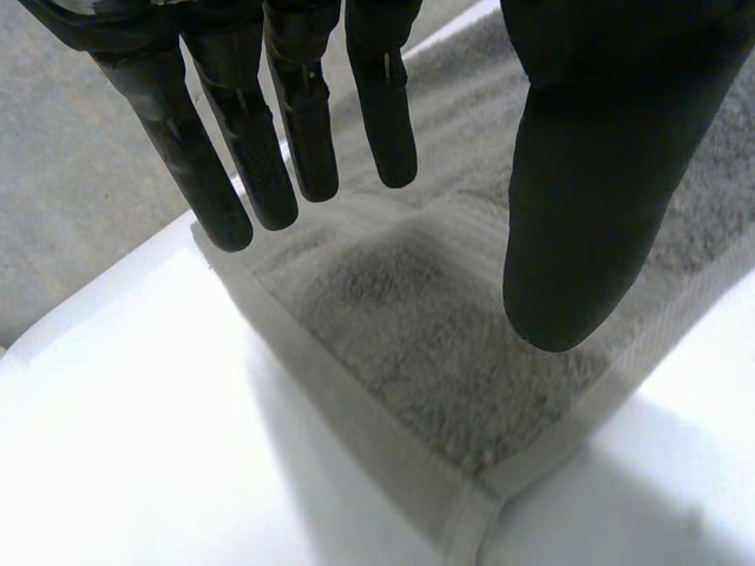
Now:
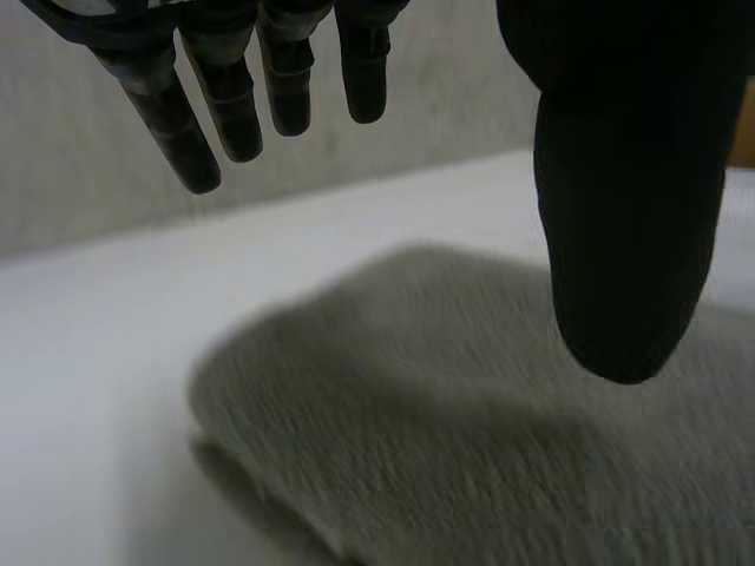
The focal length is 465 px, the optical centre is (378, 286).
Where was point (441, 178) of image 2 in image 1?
out of view
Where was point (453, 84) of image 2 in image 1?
out of view
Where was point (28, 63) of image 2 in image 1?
out of view
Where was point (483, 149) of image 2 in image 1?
out of view
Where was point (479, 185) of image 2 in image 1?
out of view
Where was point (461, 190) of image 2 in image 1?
out of view
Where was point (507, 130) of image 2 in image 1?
out of view
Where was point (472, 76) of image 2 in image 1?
out of view
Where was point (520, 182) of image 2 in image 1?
out of view
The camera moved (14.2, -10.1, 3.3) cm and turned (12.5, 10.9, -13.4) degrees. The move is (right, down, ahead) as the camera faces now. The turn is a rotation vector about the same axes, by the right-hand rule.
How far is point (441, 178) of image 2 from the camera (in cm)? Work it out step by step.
In image 1: out of view, so can't triangulate
Estimated depth ≈ 74.5 cm
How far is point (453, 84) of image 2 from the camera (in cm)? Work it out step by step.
In image 1: out of view, so can't triangulate
Estimated depth ≈ 79.0 cm
